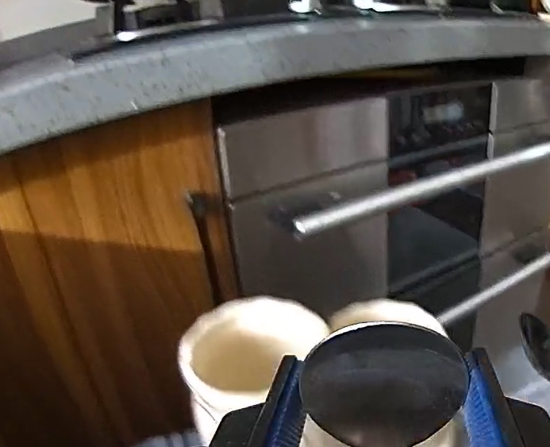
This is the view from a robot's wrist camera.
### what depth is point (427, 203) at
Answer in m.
0.619m.

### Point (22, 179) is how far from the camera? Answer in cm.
37.8cm.

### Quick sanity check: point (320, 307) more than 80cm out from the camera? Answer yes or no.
No.

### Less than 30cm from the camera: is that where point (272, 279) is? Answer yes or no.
No.

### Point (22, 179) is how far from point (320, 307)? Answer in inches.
14.8in.

